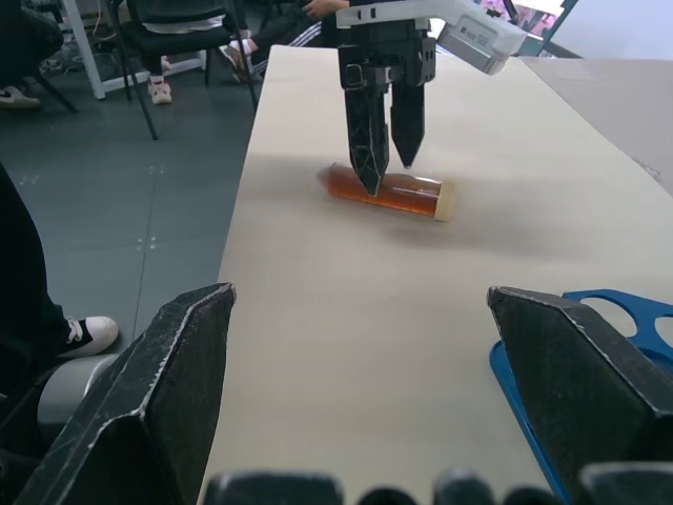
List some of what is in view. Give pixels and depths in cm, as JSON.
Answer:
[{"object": "tube", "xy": [416, 196], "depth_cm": 30.4}]

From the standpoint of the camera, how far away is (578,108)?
502mm

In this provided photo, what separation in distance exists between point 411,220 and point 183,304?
0.253 meters

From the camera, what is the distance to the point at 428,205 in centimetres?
30.2

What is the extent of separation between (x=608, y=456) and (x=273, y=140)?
0.381m

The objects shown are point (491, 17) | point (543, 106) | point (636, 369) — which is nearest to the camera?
point (636, 369)

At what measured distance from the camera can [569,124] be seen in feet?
1.518

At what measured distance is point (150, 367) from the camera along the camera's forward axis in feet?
0.204

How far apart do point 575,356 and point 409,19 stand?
0.239 m

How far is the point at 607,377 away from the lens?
0.205ft

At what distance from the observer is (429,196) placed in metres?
0.302

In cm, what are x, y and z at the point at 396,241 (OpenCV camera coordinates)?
(4.6, -0.8, 29.6)

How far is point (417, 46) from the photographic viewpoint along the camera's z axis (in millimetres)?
258

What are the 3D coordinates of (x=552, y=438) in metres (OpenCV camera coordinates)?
(0.040, 0.034, 0.076)

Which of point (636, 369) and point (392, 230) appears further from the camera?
point (392, 230)

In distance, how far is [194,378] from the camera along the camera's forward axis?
0.233ft

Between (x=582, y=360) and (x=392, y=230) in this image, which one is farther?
(x=392, y=230)

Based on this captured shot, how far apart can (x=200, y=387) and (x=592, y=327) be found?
0.224 feet
